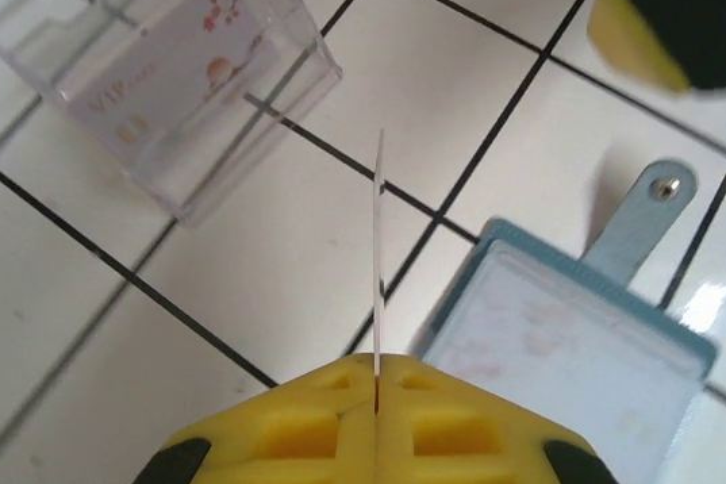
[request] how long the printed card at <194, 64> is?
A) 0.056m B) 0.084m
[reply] B
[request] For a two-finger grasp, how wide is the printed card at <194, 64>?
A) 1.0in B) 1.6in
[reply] B
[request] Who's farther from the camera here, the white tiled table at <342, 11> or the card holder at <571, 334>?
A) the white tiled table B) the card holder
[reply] A
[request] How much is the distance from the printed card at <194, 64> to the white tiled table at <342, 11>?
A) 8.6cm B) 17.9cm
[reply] A
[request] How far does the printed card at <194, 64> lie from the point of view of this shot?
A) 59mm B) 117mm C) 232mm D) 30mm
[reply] C
